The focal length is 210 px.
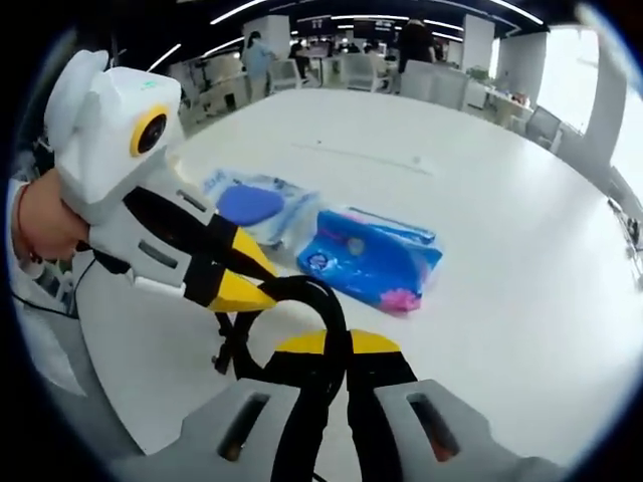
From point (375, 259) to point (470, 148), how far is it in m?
0.427

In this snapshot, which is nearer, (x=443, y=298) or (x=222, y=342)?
(x=222, y=342)

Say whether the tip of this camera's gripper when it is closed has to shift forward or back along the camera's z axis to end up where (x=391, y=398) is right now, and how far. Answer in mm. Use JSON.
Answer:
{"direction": "back", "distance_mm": 79}

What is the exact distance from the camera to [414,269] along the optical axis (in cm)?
19.1

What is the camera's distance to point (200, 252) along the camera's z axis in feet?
0.437

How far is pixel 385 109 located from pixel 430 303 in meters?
0.610

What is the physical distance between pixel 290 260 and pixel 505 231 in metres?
0.302

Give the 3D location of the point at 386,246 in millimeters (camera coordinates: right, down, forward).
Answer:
(52, 12, 205)

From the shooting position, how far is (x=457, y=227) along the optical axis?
24.7cm

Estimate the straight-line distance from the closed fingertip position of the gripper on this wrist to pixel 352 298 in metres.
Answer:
0.068

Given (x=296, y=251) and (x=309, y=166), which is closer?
(x=296, y=251)

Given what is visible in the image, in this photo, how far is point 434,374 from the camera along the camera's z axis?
0.455 feet

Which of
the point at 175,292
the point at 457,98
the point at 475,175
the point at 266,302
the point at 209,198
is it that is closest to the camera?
the point at 175,292

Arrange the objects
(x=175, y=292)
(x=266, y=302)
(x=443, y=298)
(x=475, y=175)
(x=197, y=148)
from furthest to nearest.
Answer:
(x=197, y=148)
(x=475, y=175)
(x=443, y=298)
(x=266, y=302)
(x=175, y=292)

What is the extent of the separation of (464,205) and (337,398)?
29.8 cm

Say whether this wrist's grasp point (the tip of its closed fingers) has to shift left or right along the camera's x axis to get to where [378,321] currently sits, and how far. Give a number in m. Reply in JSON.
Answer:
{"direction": "right", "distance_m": 0.029}

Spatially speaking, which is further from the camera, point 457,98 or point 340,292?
point 457,98

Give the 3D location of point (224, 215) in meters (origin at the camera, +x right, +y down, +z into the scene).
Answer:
(-0.146, -0.025, 0.259)

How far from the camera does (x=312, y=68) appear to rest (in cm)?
245.4

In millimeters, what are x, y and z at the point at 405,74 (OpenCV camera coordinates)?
(496, -1096, 1095)

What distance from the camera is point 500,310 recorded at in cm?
16.6

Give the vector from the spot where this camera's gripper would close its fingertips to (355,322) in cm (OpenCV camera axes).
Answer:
(0.8, 2.4, 5.1)

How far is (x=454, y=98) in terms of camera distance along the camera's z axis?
1019 millimetres

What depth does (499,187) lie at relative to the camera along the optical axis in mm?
307

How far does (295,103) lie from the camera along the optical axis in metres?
0.663

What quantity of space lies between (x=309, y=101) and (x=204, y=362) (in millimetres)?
802

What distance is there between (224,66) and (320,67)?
2.333 m
